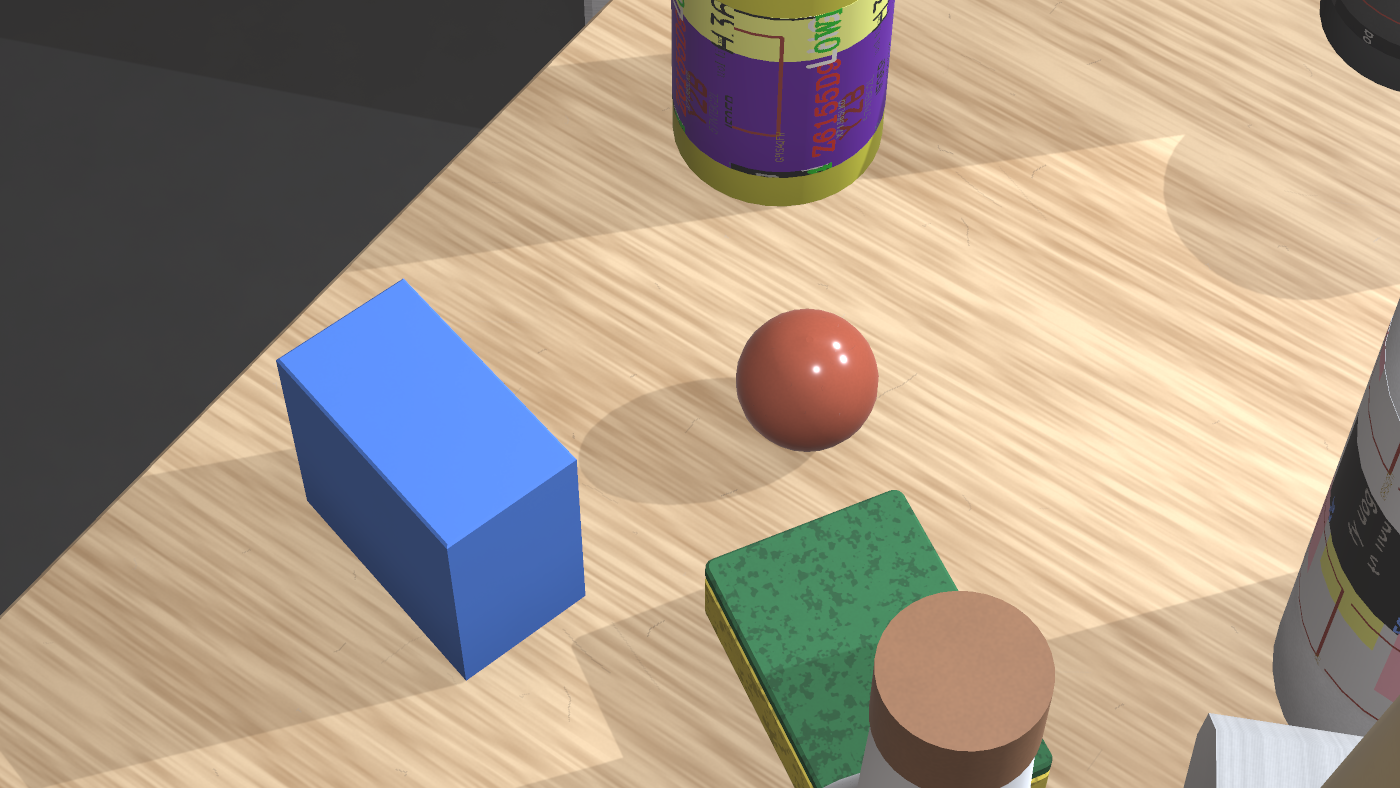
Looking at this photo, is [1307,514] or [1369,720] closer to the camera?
[1369,720]

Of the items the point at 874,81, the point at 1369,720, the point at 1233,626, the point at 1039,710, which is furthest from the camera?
the point at 874,81

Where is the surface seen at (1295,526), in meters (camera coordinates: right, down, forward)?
(0.178, 0.040, 0.822)

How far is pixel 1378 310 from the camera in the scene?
0.866 metres

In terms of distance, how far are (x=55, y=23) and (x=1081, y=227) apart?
4.168 ft

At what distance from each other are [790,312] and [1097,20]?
7.33 inches

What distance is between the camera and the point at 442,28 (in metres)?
1.988

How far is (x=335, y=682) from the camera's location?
0.792 meters

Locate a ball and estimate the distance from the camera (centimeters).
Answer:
(807, 380), 80.4 centimeters

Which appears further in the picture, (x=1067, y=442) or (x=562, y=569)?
(x=1067, y=442)

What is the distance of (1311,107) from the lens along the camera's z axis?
0.912m

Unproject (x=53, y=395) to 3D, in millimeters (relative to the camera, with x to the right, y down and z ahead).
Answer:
(-425, 1, 1811)

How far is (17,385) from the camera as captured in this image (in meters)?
1.815

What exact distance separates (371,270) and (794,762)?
223 millimetres

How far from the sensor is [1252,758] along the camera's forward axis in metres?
0.533

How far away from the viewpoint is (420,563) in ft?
2.492

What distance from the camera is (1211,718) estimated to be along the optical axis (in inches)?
21.72

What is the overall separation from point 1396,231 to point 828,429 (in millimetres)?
209
